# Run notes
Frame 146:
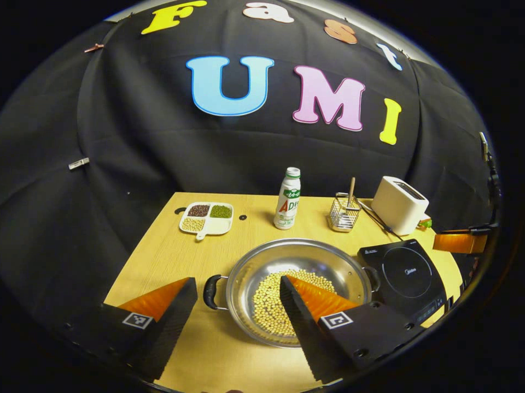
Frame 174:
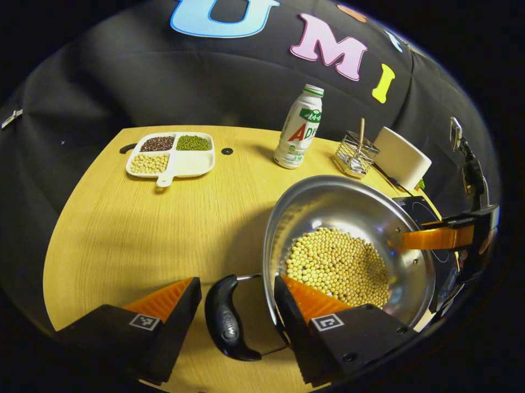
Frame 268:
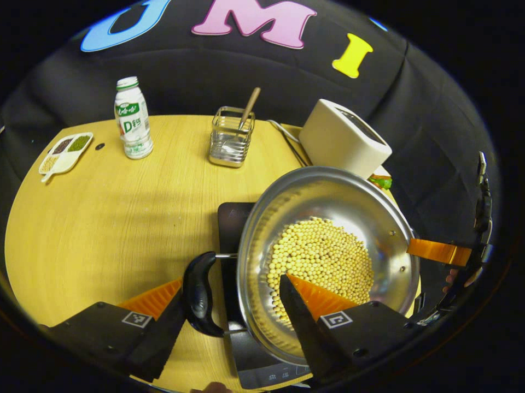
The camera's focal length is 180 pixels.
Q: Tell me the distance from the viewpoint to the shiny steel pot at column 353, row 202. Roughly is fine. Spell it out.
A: Twenty-five centimetres
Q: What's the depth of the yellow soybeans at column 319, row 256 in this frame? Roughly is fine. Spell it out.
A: Twenty-two centimetres
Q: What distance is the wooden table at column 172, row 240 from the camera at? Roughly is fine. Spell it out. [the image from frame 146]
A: Forty-two centimetres
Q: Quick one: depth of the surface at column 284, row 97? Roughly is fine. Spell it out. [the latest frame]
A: Fifty-seven centimetres
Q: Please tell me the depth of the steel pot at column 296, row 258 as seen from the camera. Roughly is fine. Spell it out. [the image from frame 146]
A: Thirty-seven centimetres
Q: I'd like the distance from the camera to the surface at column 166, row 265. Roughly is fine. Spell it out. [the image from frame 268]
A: Twenty centimetres
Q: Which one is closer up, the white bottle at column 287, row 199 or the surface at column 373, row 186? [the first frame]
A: The white bottle at column 287, row 199
